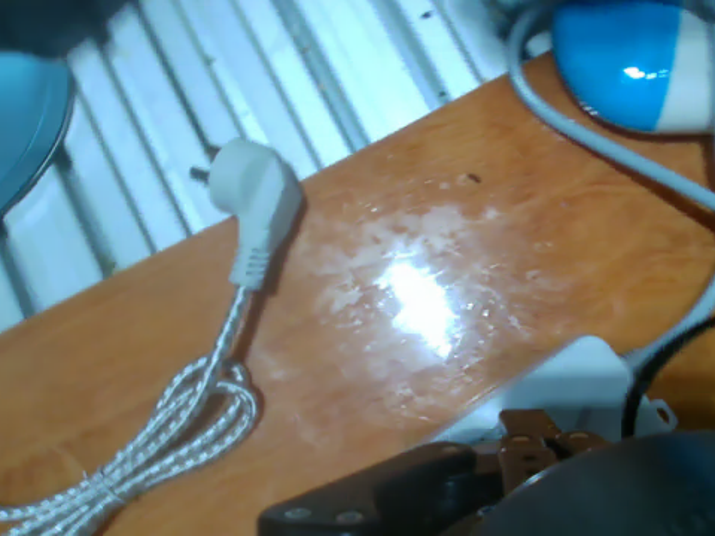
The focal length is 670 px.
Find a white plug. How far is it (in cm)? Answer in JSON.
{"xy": [255, 201], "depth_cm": 29.8}
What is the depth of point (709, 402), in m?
0.301
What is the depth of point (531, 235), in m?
0.317
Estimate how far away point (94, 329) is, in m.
0.327
